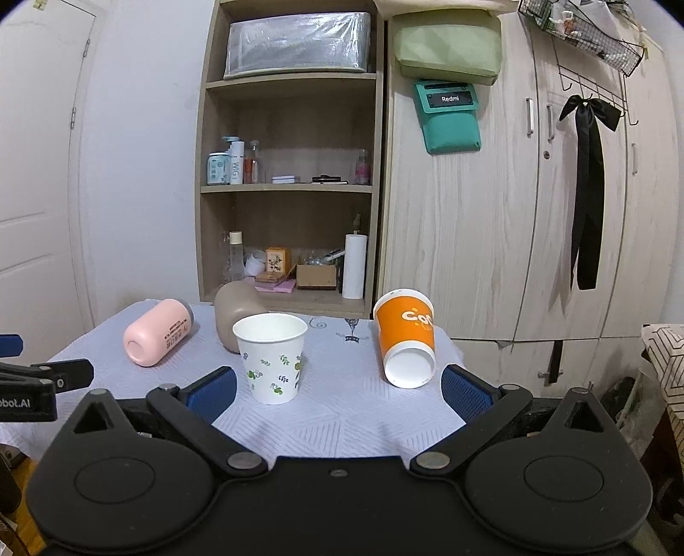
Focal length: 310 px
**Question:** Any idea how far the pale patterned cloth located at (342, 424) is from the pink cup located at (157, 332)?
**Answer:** Around 25.5 centimeters, point to point.

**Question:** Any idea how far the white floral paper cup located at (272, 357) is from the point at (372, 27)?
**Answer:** Around 88.3 centimeters, point to point.

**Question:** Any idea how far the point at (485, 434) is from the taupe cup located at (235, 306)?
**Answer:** Around 37.8 centimeters, point to point.

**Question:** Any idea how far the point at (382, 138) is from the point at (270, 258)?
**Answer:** Around 52.4 centimeters, point to point.

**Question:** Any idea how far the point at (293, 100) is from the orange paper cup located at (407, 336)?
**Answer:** Around 89.0 centimeters, point to point.

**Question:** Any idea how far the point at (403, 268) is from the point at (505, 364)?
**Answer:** Around 42.9 centimeters, point to point.

